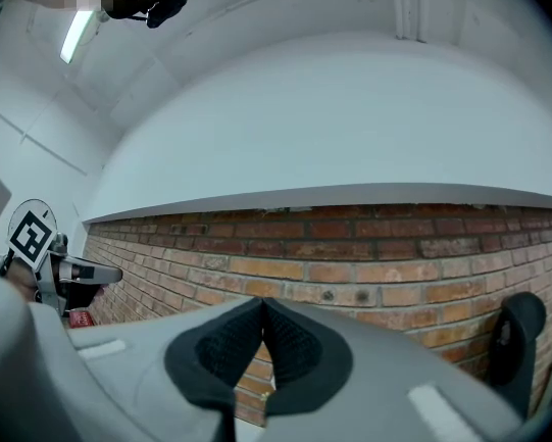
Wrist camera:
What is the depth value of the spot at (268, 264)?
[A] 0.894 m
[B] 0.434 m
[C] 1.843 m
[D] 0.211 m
[B]
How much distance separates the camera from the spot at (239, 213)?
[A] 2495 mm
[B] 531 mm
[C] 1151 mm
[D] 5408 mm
[B]
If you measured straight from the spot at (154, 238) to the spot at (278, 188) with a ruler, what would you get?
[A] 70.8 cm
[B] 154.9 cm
[A]
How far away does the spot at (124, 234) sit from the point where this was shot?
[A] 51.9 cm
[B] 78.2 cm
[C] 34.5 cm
[B]
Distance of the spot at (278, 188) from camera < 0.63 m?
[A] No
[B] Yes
[B]
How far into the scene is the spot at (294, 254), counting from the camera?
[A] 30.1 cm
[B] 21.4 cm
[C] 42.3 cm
[C]
